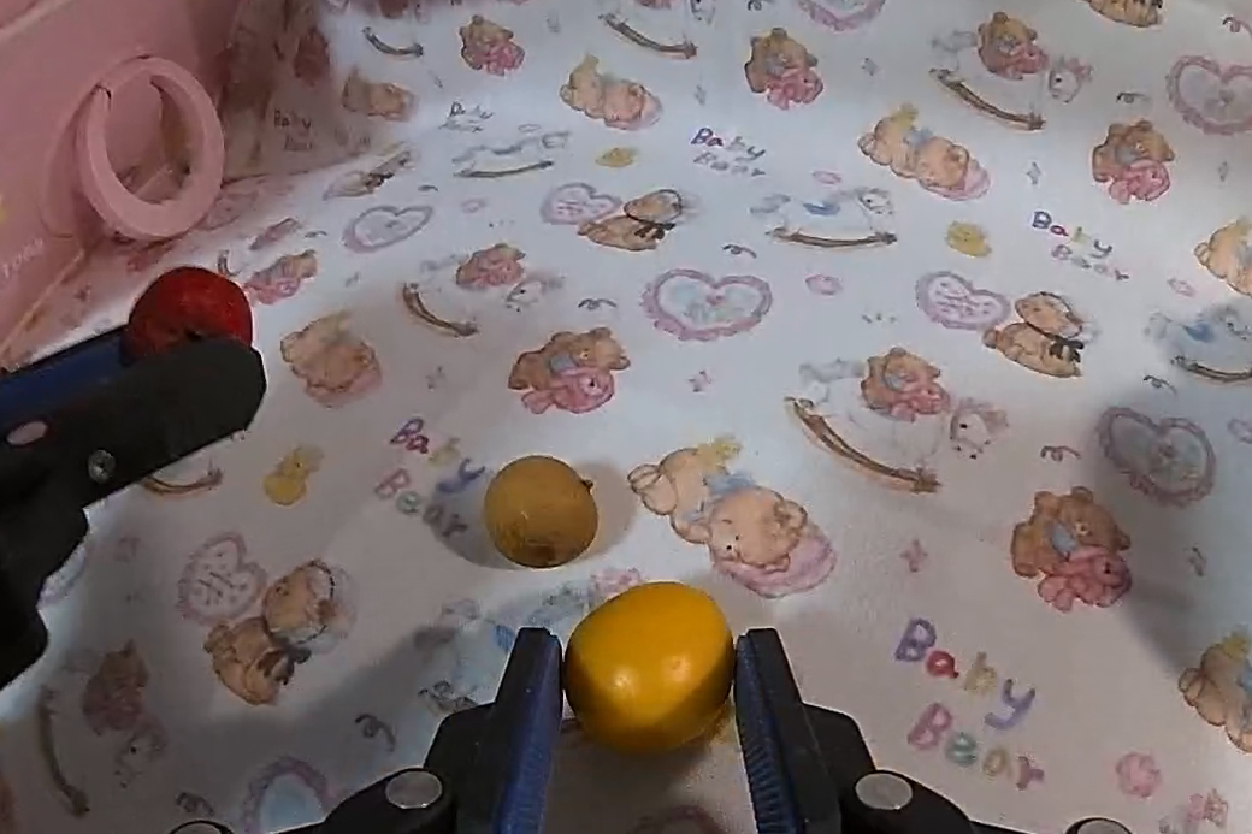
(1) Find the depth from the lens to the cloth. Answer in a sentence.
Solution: As far as I can tell, the cloth is 0.236m from the camera.
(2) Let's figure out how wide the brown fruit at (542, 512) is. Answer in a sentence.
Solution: Side to side, the width of the brown fruit at (542, 512) is about 0.023m.
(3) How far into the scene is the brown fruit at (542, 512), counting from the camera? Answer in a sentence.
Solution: The range from the camera to the brown fruit at (542, 512) is 0.142m.
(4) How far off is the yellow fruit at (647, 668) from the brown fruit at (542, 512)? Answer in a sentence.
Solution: The Euclidean distance from the brown fruit at (542, 512) to the yellow fruit at (647, 668) measures 0.042m.
